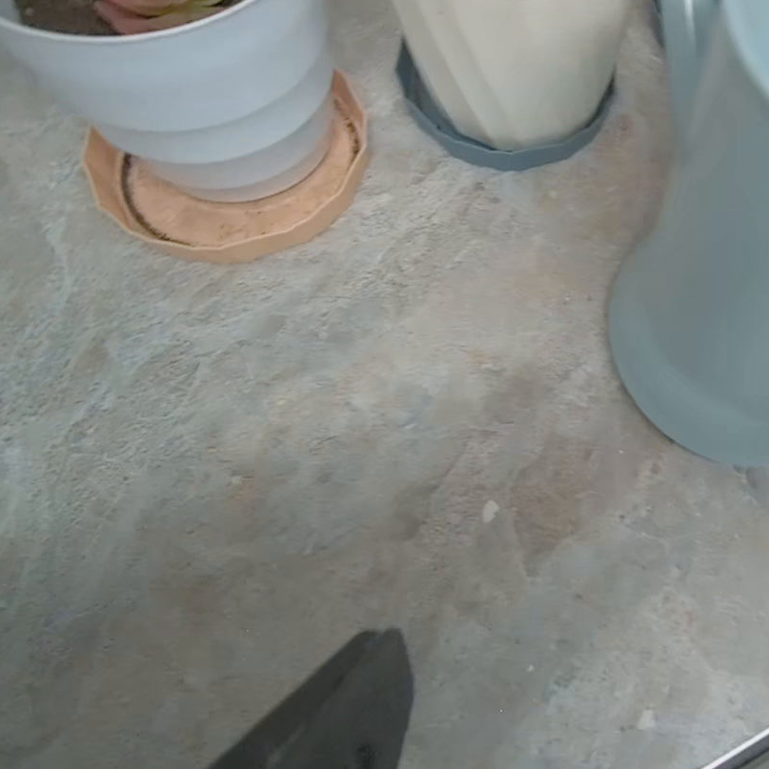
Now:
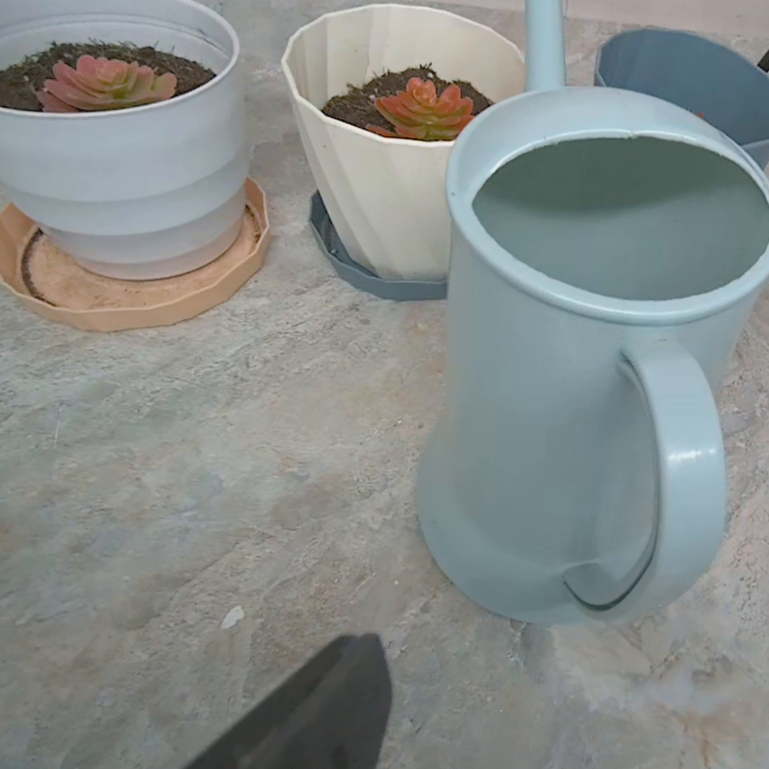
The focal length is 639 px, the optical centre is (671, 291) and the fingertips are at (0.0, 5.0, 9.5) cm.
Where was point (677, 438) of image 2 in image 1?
out of view
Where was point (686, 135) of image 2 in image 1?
out of view
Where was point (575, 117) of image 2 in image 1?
out of view
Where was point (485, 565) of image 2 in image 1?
[718, 426]
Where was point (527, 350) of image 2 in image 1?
out of view
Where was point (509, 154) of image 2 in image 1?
out of view
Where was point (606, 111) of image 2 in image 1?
out of view
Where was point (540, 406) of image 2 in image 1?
out of view
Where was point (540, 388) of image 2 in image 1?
out of view
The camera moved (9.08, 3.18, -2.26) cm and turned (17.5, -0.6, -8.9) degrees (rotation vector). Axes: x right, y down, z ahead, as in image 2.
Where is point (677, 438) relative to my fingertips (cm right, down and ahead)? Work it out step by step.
In image 1: out of view, so can't triangulate
Depth ~ 16.6 cm
Right of the camera ~ 0.2 cm
Down from the camera ~ 3.6 cm
Offset = (right, down, depth) - fingertips = (0.2, 3.6, 16.6) - (0.0, 5.0, 9.5) = (0.2, -1.4, 7.1) cm
Between the fingers? no
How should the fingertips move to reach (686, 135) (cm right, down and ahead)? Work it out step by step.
In image 1: out of view, so can't triangulate
Depth ~ 21.6 cm
Right of the camera ~ 0.5 cm
Down from the camera ~ -5.0 cm
Offset = (right, down, depth) - fingertips = (0.5, -5.0, 21.6) - (0.0, 5.0, 9.5) = (0.5, -10.0, 12.1) cm
Between the fingers? no
